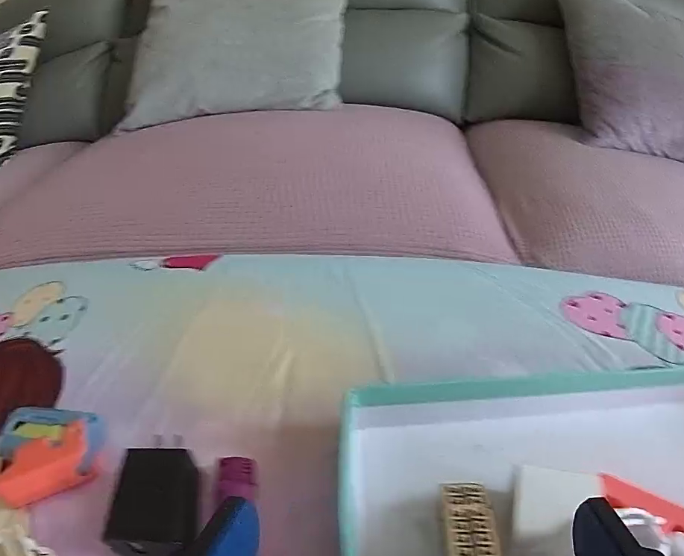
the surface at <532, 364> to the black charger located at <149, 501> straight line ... 9.0 inches
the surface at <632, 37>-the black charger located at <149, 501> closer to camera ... the black charger located at <149, 501>
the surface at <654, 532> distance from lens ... 5.0 inches
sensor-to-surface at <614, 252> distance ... 16.3 inches
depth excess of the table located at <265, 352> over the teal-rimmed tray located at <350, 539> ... 4.8 inches
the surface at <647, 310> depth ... 12.2 inches
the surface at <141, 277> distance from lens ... 14.2 inches
